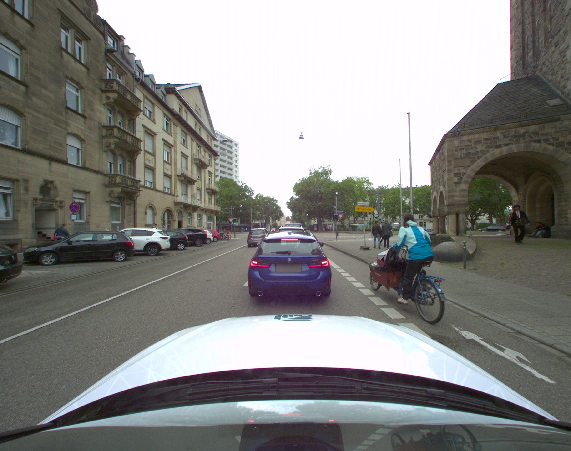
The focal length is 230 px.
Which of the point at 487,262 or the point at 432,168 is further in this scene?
the point at 432,168

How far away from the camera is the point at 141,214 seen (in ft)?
73.7

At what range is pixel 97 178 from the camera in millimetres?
17440

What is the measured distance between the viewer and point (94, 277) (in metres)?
8.20

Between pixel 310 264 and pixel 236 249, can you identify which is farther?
pixel 236 249

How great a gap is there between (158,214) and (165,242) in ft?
41.7

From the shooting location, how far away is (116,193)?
18.3 m

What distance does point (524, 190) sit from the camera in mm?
15899

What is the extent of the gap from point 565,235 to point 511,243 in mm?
3991

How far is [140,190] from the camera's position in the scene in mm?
20611

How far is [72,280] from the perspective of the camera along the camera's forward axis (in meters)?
7.76

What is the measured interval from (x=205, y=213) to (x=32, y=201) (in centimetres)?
2601

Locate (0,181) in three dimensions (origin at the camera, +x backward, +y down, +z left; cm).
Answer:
(-1187, -218, 1423)

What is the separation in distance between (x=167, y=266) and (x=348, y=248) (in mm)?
10636

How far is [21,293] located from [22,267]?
1096mm

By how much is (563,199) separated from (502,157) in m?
3.61

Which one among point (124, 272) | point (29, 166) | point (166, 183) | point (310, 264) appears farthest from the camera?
point (166, 183)

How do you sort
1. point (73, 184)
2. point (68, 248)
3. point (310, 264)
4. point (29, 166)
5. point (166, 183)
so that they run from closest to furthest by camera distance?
point (310, 264) < point (68, 248) < point (29, 166) < point (73, 184) < point (166, 183)

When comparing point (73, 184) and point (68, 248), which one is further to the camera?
point (73, 184)

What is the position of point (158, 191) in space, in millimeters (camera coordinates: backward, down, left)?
(-25183, -3643, 13677)

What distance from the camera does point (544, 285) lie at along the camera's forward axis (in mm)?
5377

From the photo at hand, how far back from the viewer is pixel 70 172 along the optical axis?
15.3 meters

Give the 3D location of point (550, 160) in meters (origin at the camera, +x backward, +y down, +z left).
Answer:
(-12.10, -3.41, -14.18)
